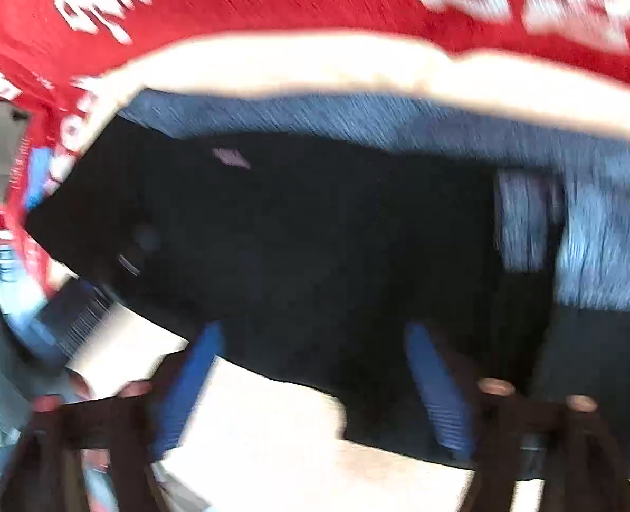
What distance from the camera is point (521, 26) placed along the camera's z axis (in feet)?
0.45

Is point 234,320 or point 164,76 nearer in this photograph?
point 234,320

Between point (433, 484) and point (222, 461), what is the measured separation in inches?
7.73

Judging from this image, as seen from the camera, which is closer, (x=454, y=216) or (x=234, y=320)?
(x=454, y=216)

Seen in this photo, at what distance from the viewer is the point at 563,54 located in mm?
137

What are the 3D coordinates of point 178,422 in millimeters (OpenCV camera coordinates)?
(-40, 50, 81)

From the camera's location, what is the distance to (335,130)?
19.8 cm

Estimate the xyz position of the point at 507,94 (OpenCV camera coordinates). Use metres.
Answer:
(0.129, -0.105, 0.169)

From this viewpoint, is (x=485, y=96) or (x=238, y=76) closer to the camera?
(x=485, y=96)

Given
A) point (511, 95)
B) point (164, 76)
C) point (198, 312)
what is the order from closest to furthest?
point (511, 95) → point (198, 312) → point (164, 76)

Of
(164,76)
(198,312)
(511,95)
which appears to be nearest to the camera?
(511,95)

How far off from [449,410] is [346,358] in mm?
116

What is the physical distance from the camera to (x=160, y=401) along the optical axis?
79 mm

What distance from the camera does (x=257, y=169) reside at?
0.703 feet

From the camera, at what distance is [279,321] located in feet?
0.68

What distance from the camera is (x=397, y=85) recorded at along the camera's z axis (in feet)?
0.68

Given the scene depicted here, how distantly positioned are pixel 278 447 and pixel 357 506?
82 mm

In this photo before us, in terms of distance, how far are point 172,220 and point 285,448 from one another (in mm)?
201

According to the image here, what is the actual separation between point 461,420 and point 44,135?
92.8 cm

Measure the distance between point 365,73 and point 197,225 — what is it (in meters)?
0.17

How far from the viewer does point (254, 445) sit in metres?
0.24

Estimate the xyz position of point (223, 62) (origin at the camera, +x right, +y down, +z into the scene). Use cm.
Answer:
(-9.2, -19.3, 27.4)

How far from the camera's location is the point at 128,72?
36.4cm
